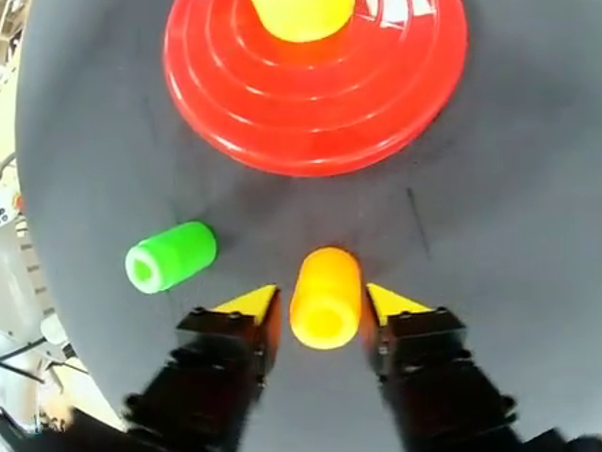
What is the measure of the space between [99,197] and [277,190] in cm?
14.1

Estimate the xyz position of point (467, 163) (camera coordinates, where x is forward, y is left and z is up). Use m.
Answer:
(0.134, -0.090, 0.032)

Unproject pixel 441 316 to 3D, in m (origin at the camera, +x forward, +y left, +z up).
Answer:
(0.076, -0.041, -0.029)

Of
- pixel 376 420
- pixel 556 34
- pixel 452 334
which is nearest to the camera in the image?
pixel 452 334

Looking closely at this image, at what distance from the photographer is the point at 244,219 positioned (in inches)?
6.25

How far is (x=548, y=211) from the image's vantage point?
0.425ft

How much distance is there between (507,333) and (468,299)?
0.049 meters

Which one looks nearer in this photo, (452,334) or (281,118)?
(452,334)

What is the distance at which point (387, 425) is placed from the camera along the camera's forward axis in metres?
0.176

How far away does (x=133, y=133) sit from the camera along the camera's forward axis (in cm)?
16.2

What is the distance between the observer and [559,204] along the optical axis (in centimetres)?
12.7

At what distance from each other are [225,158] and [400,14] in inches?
4.74

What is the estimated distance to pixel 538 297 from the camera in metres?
0.141

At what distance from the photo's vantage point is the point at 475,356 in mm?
155

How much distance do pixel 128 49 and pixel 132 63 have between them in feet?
0.049

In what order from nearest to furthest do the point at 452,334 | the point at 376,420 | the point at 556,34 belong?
the point at 452,334 < the point at 556,34 < the point at 376,420

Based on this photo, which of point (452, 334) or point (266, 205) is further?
point (266, 205)

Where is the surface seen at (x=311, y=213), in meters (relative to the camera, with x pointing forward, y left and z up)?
(0.152, -0.005, 0.006)

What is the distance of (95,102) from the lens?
0.164m

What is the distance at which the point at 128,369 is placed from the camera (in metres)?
0.210

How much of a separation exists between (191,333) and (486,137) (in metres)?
0.163

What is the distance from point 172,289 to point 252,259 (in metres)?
0.066

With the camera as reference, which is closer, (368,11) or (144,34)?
(368,11)
